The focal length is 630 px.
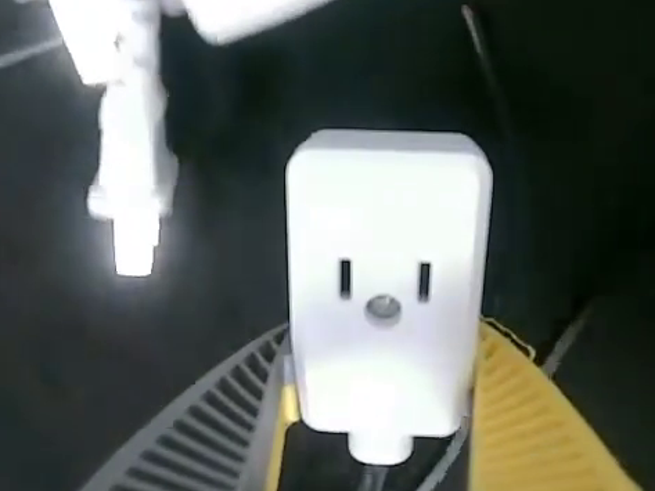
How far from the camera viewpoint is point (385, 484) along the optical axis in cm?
17.8

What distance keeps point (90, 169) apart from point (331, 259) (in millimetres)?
64

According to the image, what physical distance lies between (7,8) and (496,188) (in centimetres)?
10.5

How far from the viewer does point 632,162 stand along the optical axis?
0.437 ft

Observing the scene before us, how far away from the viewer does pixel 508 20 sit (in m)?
0.122

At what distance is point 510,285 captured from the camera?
147 millimetres

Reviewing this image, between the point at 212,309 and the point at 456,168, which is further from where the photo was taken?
the point at 212,309

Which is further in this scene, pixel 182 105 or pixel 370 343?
pixel 182 105

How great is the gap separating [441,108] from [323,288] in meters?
0.048

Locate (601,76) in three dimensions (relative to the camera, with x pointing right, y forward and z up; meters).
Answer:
(0.055, 0.125, 0.034)

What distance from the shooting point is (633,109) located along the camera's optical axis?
0.420ft

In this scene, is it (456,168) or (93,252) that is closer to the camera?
(456,168)

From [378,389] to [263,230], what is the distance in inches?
1.89

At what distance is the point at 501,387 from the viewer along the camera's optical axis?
4.22 inches

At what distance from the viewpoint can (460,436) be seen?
16.7 cm

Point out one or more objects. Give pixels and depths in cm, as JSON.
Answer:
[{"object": "slim white plug", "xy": [115, 100], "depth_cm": 11.1}, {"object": "outlet socket", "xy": [387, 267], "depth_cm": 10.6}]

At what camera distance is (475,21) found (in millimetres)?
122

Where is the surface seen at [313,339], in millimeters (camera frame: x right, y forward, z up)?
(-2, 113, -17)
